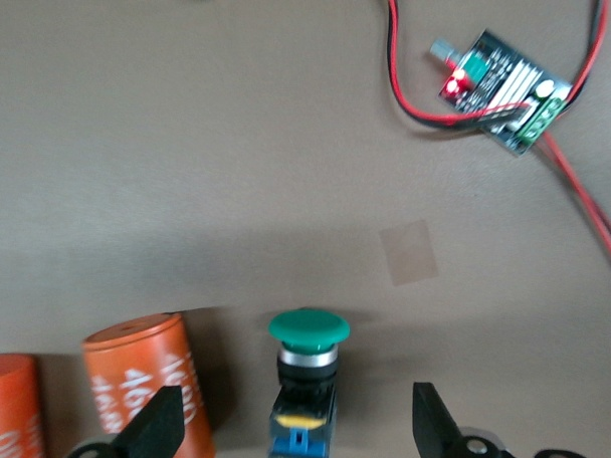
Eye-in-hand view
To center the gripper's aim on the green-capped button at pixel (307, 342), which vertical direction in the camera picture? Use a full sentence.
=> In this camera frame, the fingers aim at the green-capped button at pixel (307, 342) once they move up.
how far left or right do the fingers have to go to be in line with the small circuit board at pixel (499, 88)
Use a full sentence.
=> Relative to the jaws, the side-to-side position of the small circuit board at pixel (499, 88) is 9.0 cm to the right.
Robot, how far forward along the gripper's axis is the green-capped button at pixel (307, 342) from your fingertips? Use a full sentence.
=> Ignoring sideways offset, the green-capped button at pixel (307, 342) is ahead of the fingertips along the tool axis by 1.4 cm.
How far should you strafe to line up with the green-capped button at pixel (307, 342)? Use a full sentence.
=> The left/right gap between the gripper fingers and the green-capped button at pixel (307, 342) measures 0.2 cm to the right.
How far is the small circuit board at pixel (499, 88) in front of your fingers, counting only the direction they point? Use a full sentence.
=> The small circuit board at pixel (499, 88) lies ahead of the gripper tips, along the gripper axis, by 2.4 cm.
